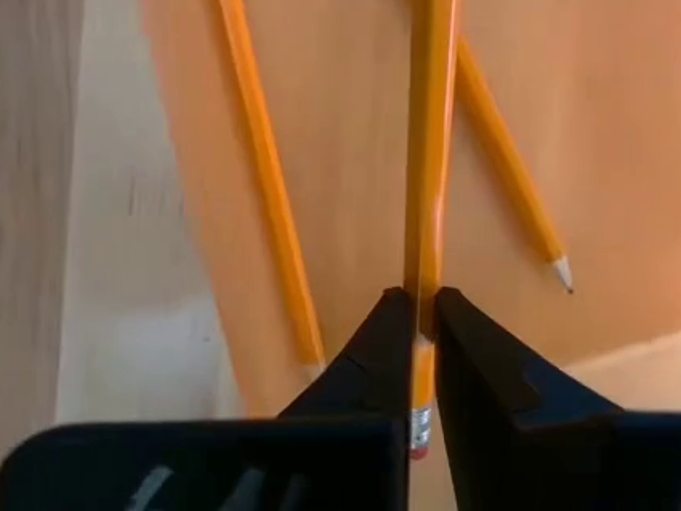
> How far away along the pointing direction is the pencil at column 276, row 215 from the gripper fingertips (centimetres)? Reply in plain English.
The forward offset of the pencil at column 276, row 215 from the gripper's fingertips along the approach axis is 4.0 centimetres.
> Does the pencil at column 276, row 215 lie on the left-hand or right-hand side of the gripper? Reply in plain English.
To bring the tool in line with the pencil at column 276, row 215, nudge it left.
